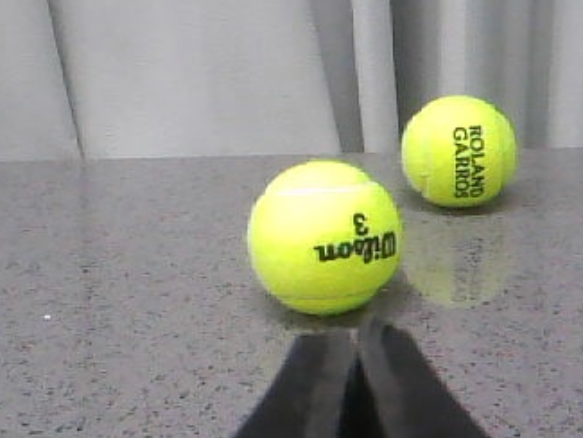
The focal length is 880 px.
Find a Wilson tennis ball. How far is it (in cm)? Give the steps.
Location: (323, 232)
Edges: (268, 292), (376, 184)
Size in the image = sqrt((376 - 268)^2 + (292 - 184)^2) = 153 px
Actual size ≈ 6.6 cm
Distance = focal length * actual size / size in the image = 880 * 6.6 / 153 = 38.0 cm
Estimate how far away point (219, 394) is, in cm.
33.5
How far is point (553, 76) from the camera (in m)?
0.659
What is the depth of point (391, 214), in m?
0.386
